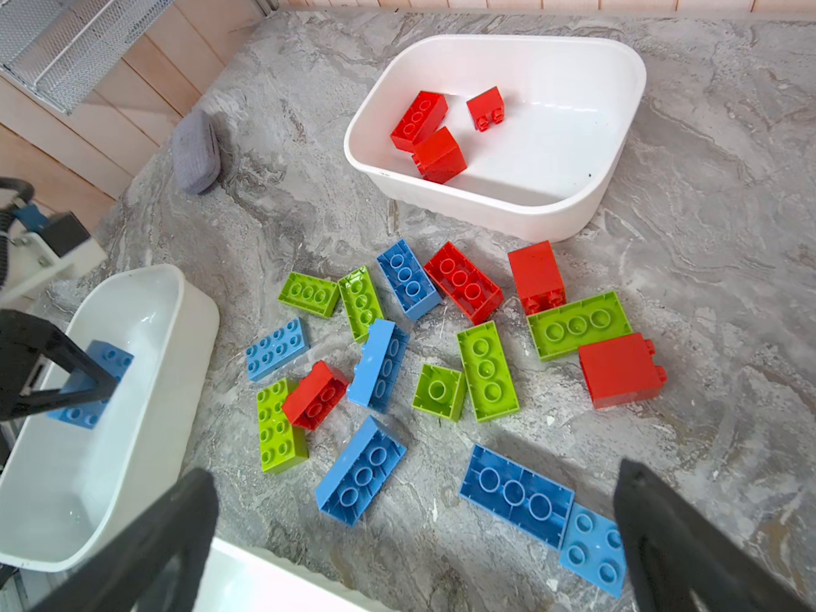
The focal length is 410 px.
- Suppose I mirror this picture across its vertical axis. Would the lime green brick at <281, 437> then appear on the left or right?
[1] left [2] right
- 2
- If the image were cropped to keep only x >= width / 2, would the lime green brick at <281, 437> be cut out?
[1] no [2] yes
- 2
